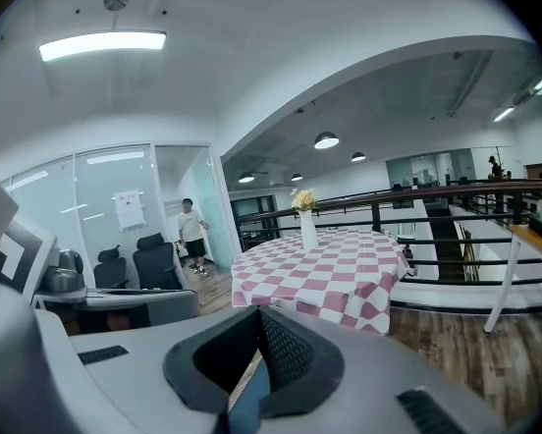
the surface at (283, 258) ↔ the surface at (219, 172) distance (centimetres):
203.7
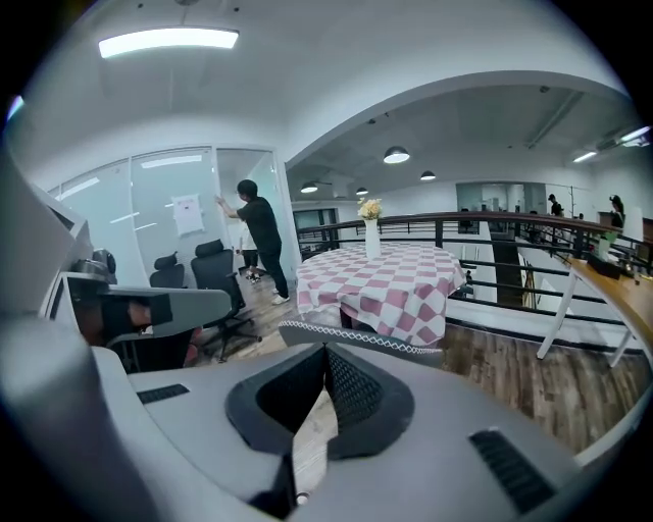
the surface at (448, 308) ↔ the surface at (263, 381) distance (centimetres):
173.3
